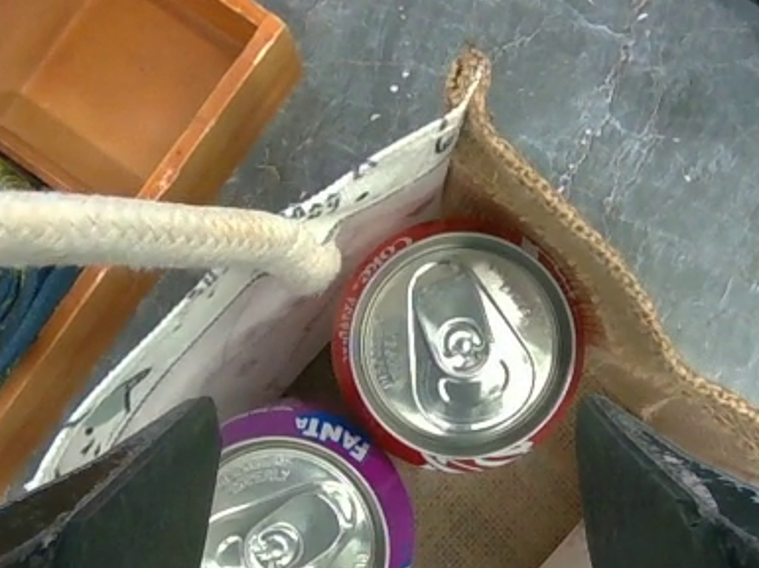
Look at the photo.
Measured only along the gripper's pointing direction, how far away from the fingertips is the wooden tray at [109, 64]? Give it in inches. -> I'd say 7 inches.
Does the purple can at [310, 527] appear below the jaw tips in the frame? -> Yes.
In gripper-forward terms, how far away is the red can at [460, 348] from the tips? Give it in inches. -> 1 inch more.
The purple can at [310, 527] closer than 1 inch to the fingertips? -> No.
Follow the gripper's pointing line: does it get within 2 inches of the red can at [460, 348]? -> Yes.
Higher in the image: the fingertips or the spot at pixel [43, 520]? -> The fingertips are higher in the image.
